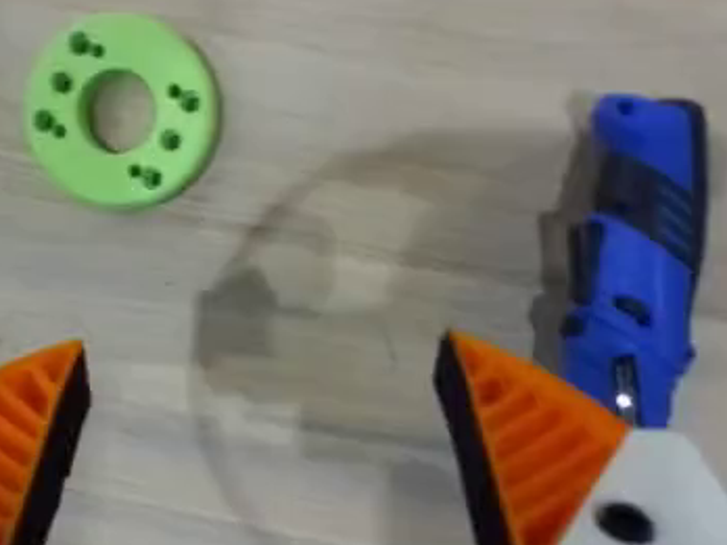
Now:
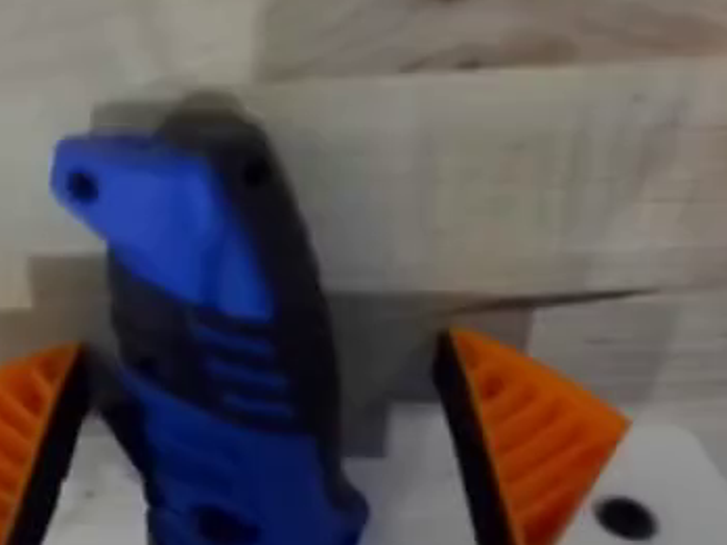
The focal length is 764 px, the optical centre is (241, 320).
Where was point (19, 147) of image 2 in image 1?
[550, 114]
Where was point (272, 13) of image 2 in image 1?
[698, 76]
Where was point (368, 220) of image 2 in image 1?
[721, 192]
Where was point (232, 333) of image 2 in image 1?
[676, 195]
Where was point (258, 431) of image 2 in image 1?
[673, 255]
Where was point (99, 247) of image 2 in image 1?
[571, 175]
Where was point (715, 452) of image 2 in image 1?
out of view
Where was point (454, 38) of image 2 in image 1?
out of view
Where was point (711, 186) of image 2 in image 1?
out of view
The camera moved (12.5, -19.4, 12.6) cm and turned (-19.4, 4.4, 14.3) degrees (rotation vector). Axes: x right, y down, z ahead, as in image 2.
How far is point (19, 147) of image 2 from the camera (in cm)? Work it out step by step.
Match in image 1: (550, 114)
Lens distortion: small
Without the rotation = (550, 114) rotated by (19.4, -4.4, -14.3) degrees = (430, -272)
Disparity in y = -272 - 147 = -419 px
Pixels from centre = -272 - 320 = -592 px
Depth = (focal length × move down - pixels from centre × move ahead) / disparity = (764 × (-19.4) - (-592) × 12.6) / (-419) = (-14821.6 - (-7459.2)) / (-419) = -7362.4 / (-419) = 17.6 cm
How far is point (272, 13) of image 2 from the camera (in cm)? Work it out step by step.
Match in image 1: (698, 76)
Lens distortion: small
Without the rotation = (698, 76) rotated by (19.4, -4.4, -14.3) degrees = (589, -364)
Disparity in y = -364 - 13 = -377 px
Pixels from centre = -364 - 320 = -684 px
Depth = (focal length × move down - pixels from centre × move ahead) / disparity = (764 × (-19.4) - (-684) × 12.6) / (-377) = (-14821.6 - (-8618.4)) / (-377) = -6203.2 / (-377) = 16.5 cm
